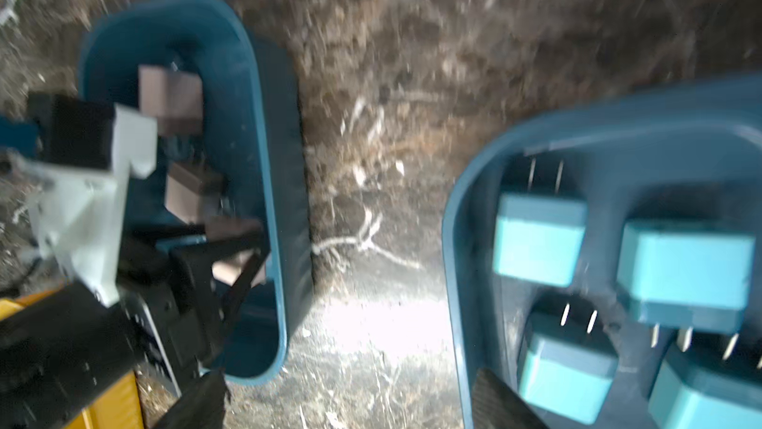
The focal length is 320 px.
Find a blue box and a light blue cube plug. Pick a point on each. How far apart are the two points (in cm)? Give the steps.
Blue box: at (718, 394), depth ≈ 15.7 cm
Light blue cube plug: at (541, 223), depth ≈ 17.0 cm
Difference in the image plane ≈ 11.1 cm
Depth difference = 17.0 - 15.7 = 1.3 cm
Total distance = √(difference in the image plane² + depth difference²) = √(11.1² + 1.3²) = 11.2 cm
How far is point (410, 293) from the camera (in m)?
0.240
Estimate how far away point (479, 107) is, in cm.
19.5
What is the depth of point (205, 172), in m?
0.271
